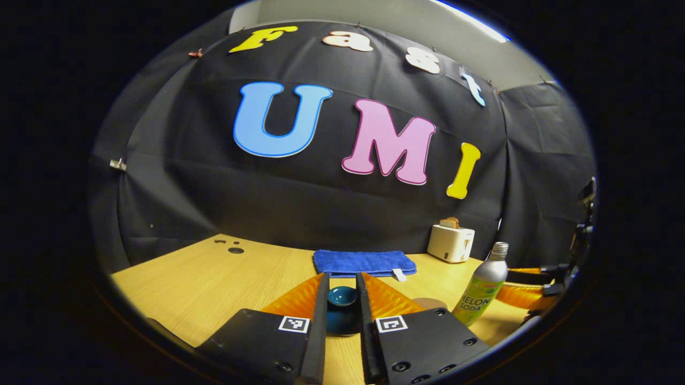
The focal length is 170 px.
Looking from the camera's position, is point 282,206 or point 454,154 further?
point 454,154

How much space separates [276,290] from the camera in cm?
28.9

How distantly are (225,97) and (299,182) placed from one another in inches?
19.68

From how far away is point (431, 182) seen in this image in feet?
2.235

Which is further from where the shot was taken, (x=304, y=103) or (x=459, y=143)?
(x=459, y=143)

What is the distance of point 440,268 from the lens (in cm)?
52.3

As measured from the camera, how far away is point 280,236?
0.599m

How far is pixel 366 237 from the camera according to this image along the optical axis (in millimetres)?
664

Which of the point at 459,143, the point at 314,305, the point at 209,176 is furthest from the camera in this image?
the point at 459,143

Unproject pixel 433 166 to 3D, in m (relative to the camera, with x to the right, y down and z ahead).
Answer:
(0.374, -0.148, 0.671)

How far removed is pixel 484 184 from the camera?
2.376 feet

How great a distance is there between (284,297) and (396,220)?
0.639 meters

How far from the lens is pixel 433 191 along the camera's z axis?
0.691 m

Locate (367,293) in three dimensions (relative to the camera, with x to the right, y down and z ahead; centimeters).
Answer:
(1.5, 7.5, 10.0)

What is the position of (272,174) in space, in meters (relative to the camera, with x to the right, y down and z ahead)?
(-0.253, -0.086, 0.549)

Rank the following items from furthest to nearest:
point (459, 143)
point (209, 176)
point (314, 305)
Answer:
point (459, 143) → point (209, 176) → point (314, 305)

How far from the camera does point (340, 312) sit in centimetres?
9.6

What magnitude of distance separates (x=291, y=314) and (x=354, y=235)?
59.3cm

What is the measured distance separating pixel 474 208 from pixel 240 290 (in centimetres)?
103.7

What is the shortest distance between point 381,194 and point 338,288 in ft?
1.810

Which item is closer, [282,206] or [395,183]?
[282,206]

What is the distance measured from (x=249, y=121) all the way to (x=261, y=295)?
23.00 inches

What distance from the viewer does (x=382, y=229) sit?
2.208ft
